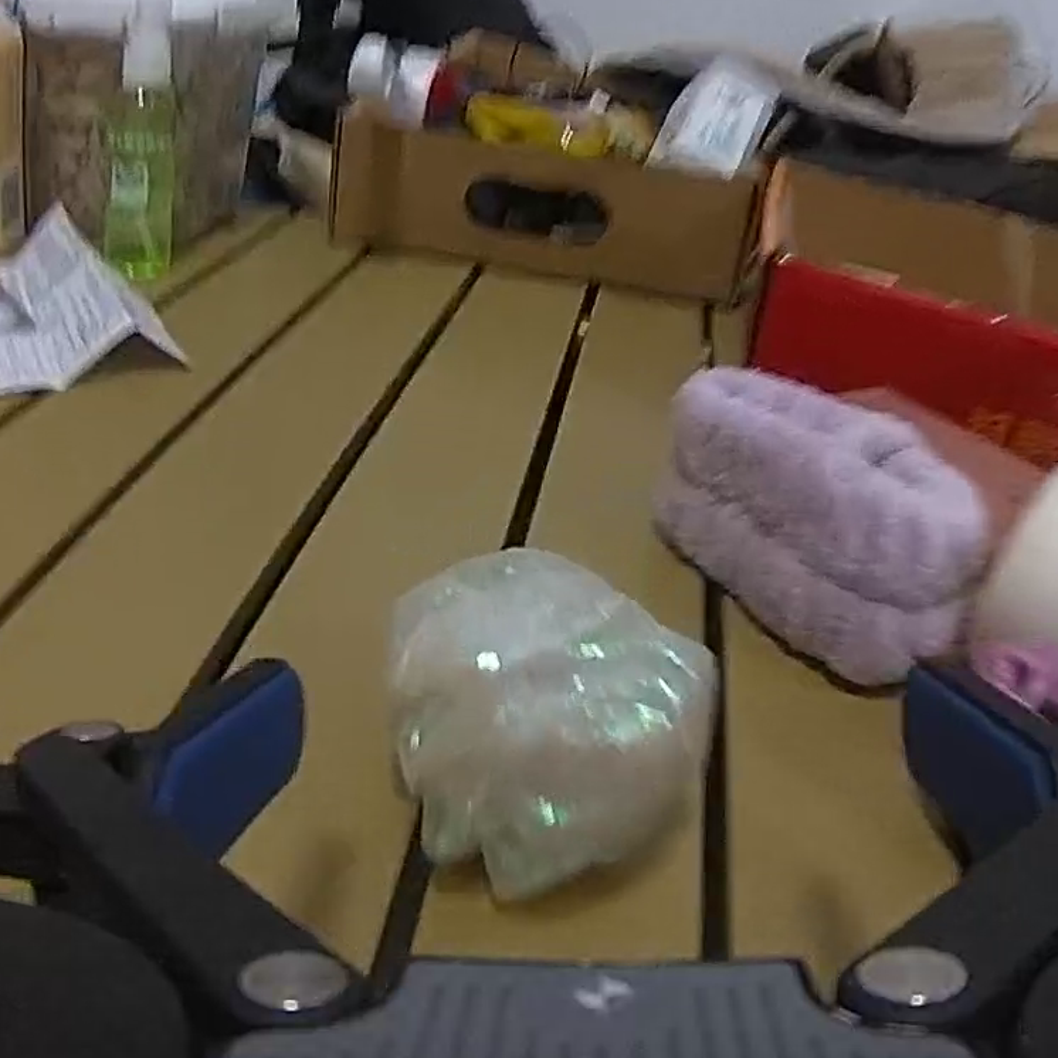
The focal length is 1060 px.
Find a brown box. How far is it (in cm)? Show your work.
Location: (680, 236)
Opposite edges: (532, 270), (551, 152)
Span in the image = sqrt((551 - 532)^2 + (270 - 152)^2) = 120 px
Physical span ≈ 6.1 cm
Depth = focal length * physical span / span in the image = 1060 * 6.1 / 120 = 53.9 cm
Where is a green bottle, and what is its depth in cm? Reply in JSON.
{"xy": [135, 230], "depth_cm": 44.2}
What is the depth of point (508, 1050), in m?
0.05
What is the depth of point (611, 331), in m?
0.49
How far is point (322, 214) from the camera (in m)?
0.58
